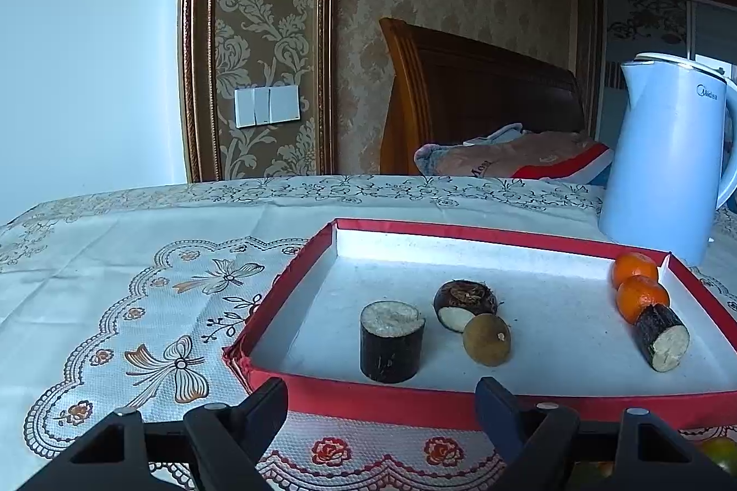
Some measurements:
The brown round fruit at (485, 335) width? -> about 2.8 cm
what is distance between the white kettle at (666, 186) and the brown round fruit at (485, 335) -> about 31.7 cm
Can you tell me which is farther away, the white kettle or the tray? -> the white kettle
